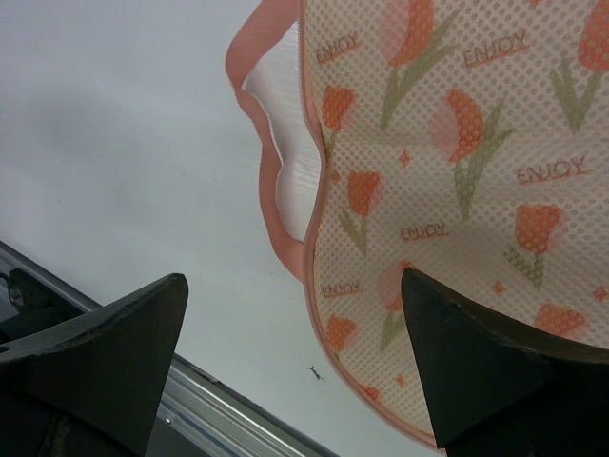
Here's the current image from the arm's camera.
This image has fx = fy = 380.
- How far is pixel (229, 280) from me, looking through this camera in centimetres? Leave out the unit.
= 29.6
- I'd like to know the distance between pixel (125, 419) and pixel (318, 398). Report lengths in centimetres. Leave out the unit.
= 21.7
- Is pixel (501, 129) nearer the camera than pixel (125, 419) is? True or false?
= false
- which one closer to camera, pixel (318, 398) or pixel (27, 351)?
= pixel (27, 351)
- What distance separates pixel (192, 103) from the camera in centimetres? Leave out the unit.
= 25.7
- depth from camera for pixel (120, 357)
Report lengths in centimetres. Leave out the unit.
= 9.6
